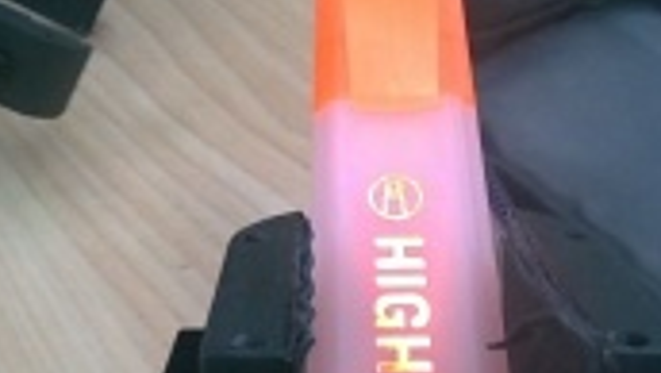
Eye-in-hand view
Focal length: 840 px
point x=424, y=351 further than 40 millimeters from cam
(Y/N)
Y

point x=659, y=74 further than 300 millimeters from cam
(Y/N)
N

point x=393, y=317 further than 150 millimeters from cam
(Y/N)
N

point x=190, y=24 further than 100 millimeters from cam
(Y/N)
Y

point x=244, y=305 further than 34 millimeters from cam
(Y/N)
Y

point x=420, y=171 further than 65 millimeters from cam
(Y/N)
Y

